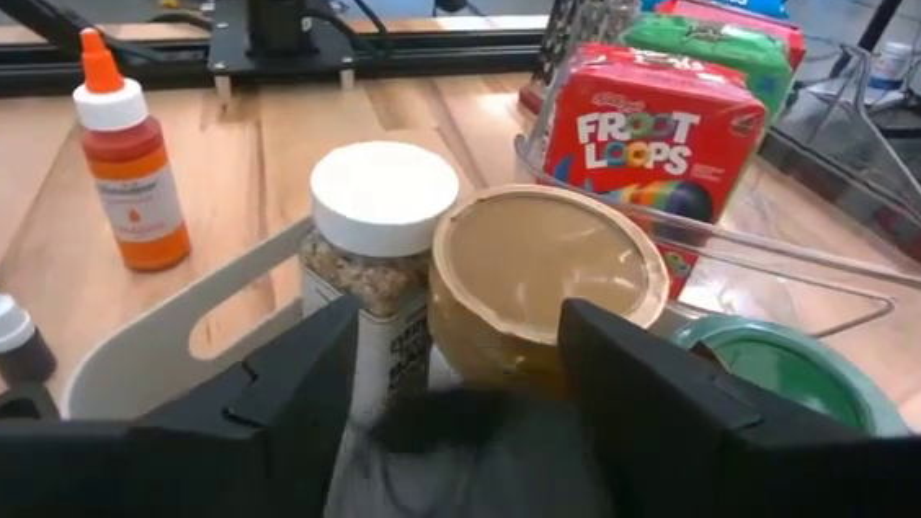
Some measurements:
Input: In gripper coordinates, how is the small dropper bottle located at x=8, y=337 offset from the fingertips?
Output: left 17.2 cm, then down 5.6 cm, then forward 8.1 cm
